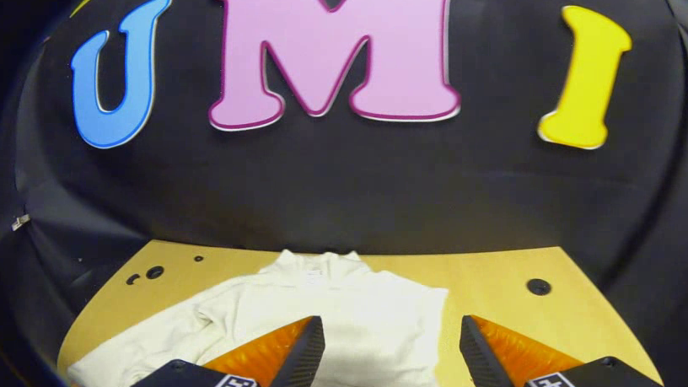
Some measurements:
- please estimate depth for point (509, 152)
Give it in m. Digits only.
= 0.380
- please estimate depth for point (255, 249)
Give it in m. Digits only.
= 0.594
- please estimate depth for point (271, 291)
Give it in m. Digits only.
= 0.463
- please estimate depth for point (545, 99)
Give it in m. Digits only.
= 0.318
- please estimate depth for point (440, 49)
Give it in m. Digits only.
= 0.302
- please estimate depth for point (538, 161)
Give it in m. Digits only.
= 0.383
